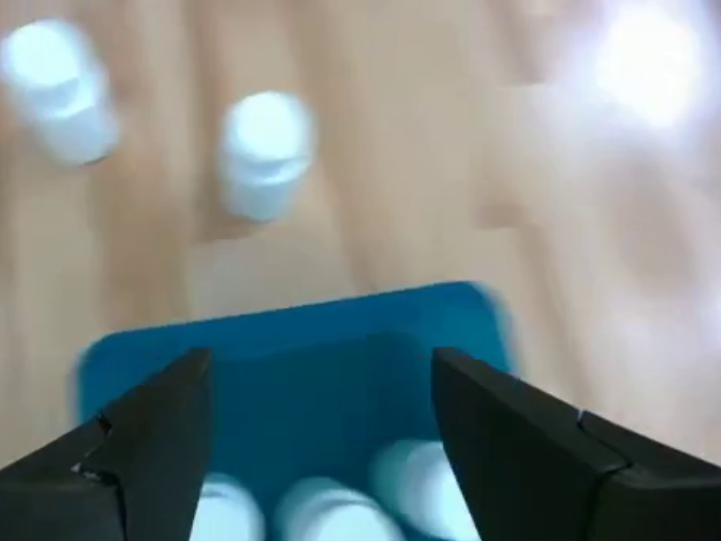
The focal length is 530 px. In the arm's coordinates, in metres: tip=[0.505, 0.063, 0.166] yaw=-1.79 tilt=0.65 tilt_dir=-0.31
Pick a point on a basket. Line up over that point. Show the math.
Basket: pixel (289, 378)
Where the gripper would land: (283, 416)
Error right in the image ≈ 0.003 m
Error up in the image ≈ 0.020 m
Image right, in the arm's axes = (cos(yaw), sin(yaw)) = (cos(-1.79), sin(-1.79)) = (-0.217, -0.976)
Image up, in the arm's axes = (-sin(yaw), cos(yaw)) = (0.976, -0.217)
Move = error right × image right + error up × image up = 0.003 × (-0.217, -0.976) + 0.020 × (0.976, -0.217) = (0.019, -0.007) m
New position = tip + move = (0.505, 0.063) + (0.019, -0.007) = (0.524, 0.056) m
Distance to move = √(0.019² + (-0.007)²) = 0.02025 m
Lined up before the move (within 0.02 m)? 0.02025 ≥ 0.02, so no
